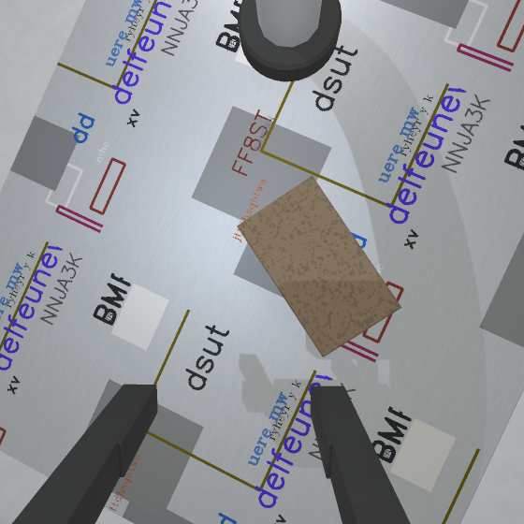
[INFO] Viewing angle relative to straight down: 4°
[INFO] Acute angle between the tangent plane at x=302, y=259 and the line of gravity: 90°
